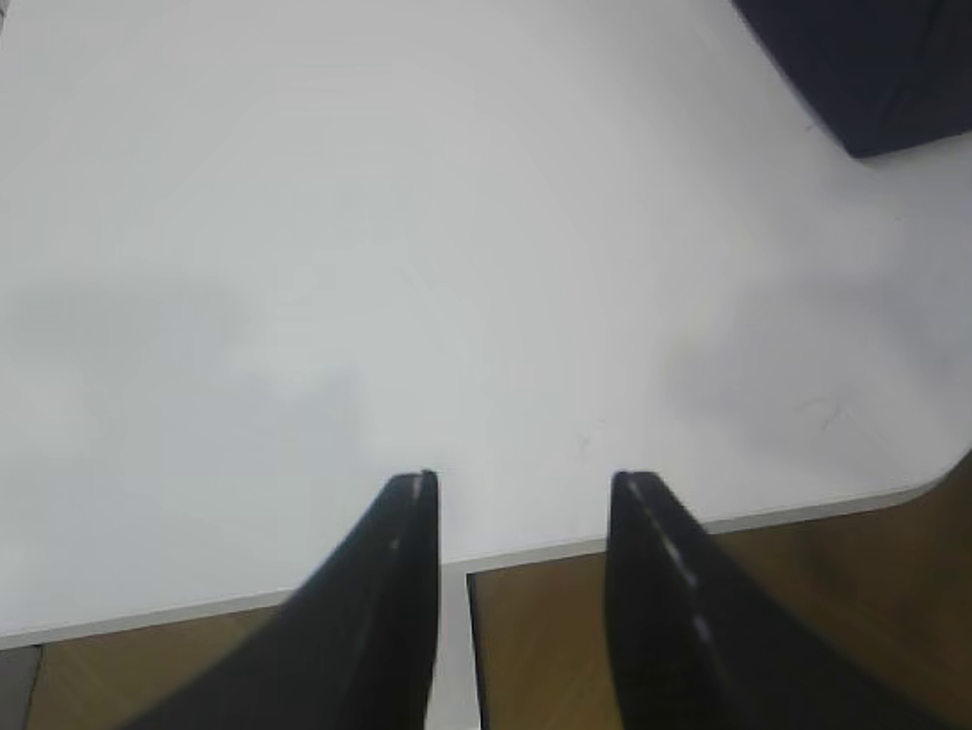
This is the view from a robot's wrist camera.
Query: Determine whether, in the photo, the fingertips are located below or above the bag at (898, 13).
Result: Below.
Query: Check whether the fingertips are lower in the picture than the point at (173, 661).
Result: No.
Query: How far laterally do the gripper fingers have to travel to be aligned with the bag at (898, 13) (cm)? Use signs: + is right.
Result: 12.9
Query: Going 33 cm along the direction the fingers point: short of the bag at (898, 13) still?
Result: No.
